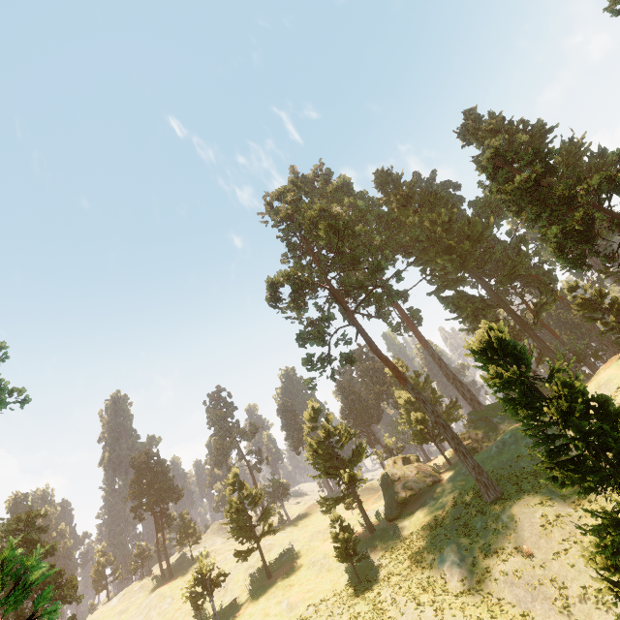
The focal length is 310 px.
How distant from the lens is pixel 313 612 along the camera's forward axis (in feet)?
92.8

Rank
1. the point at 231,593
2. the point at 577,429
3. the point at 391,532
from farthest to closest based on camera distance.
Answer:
the point at 231,593 > the point at 391,532 > the point at 577,429

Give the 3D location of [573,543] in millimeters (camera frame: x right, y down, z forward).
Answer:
(17537, 15542, 20594)

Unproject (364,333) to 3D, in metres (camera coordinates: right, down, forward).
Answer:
(6.49, 2.81, 36.75)

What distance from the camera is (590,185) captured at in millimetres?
21672

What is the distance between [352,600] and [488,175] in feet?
130

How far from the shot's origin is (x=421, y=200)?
58.8m

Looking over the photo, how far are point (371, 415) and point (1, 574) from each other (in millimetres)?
71981

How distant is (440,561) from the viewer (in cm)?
2566

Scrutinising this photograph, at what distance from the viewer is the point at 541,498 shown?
24.8m

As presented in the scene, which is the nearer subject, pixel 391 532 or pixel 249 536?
pixel 391 532

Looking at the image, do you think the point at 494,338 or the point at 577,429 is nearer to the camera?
the point at 577,429

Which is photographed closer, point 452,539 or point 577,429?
point 577,429

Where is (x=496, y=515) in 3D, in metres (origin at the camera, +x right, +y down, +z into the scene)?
(15.42, 17.03, 25.64)

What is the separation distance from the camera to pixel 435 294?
5253 centimetres

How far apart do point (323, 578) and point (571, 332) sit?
6942 centimetres

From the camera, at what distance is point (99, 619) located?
54.8 meters

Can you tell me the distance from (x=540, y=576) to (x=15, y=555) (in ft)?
95.7

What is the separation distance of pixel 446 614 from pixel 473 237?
45.7 meters

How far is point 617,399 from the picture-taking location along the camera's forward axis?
2688cm

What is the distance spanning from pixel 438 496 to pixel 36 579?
41116 mm

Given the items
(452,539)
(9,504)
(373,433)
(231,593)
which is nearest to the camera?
(452,539)

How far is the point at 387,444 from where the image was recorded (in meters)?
61.4
